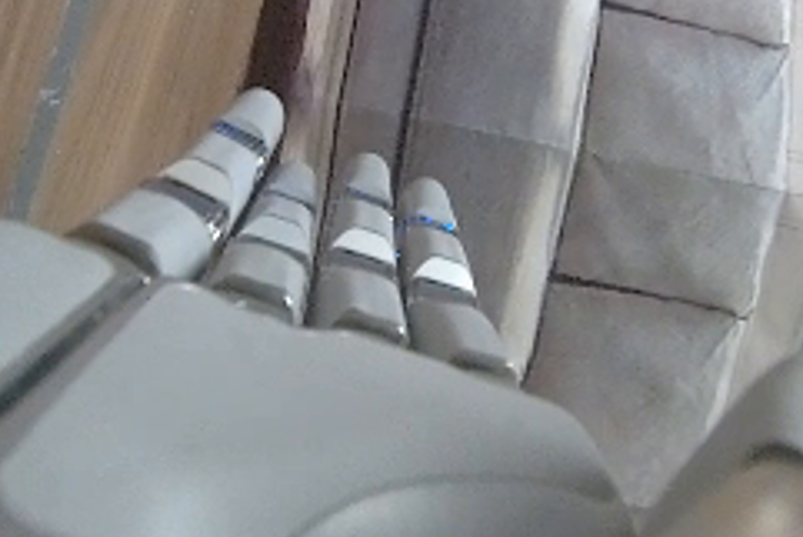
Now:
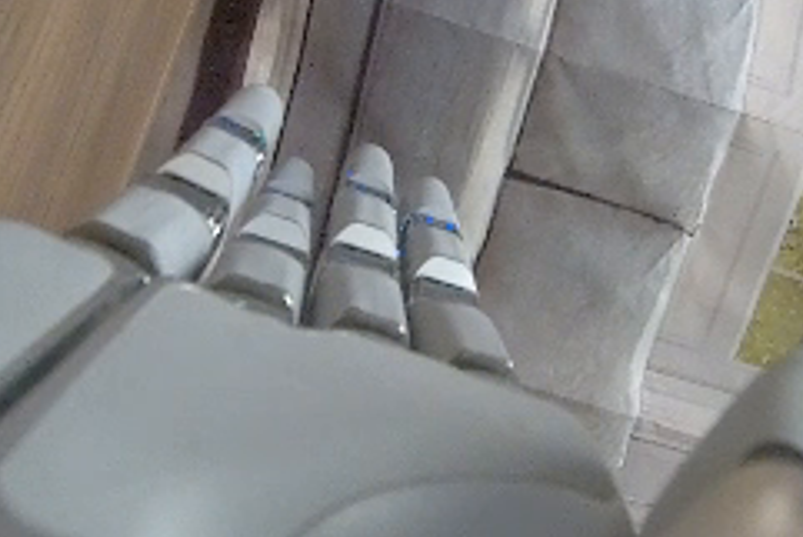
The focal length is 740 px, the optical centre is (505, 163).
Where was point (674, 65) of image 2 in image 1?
[711, 149]
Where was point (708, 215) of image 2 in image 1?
[761, 298]
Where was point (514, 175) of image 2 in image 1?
[559, 278]
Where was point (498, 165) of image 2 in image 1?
[541, 269]
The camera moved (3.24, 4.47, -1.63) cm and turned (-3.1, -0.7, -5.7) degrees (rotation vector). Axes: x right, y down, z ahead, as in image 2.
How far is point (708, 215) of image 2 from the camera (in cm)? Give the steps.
In image 1: (761, 298)
Lens distortion: small, but non-square pixels can throw off triangulation
Estimated depth ≈ 56.6 cm
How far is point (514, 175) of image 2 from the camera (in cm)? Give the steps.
In image 1: (559, 278)
Lens distortion: small, but non-square pixels can throw off triangulation
Estimated depth ≈ 56.8 cm
